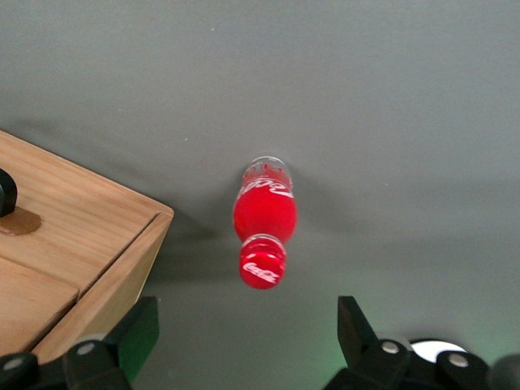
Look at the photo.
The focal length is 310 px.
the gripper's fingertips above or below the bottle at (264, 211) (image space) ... below
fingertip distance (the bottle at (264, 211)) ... 0.08 m
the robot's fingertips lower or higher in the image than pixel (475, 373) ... higher
